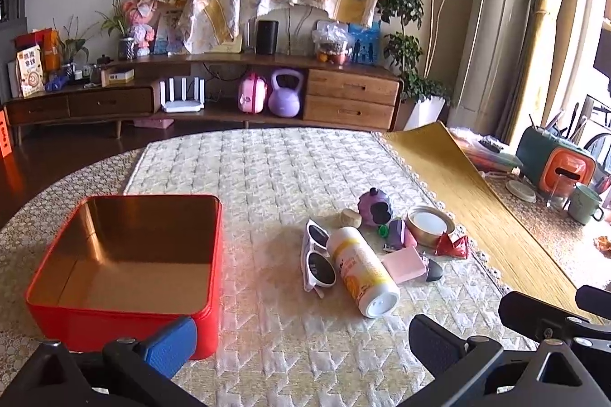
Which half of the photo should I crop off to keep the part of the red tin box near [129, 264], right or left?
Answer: Right.
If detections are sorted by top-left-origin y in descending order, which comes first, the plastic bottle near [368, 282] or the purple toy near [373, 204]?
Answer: The plastic bottle.
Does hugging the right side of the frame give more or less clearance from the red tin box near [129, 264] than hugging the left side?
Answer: More.
